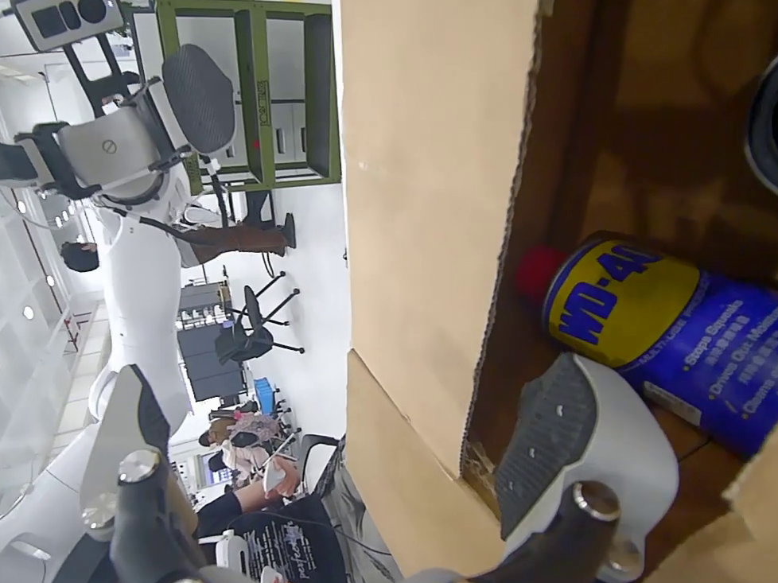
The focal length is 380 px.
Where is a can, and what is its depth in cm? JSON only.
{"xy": [715, 349], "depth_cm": 13.7}
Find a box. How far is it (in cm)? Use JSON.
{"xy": [524, 95], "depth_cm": 8.3}
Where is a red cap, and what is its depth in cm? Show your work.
Location: (542, 262)
Edge pixels: (524, 296), (550, 247)
Span in the image = √((550 - 524)² + (296 - 247)²) = 55 px
True span ≈ 3.1 cm
Depth = focal length × true span / span in the image = 380 × 3.1 / 55 = 21.4 cm
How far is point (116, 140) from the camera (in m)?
0.247
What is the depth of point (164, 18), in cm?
122.2
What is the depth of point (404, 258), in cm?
15.6
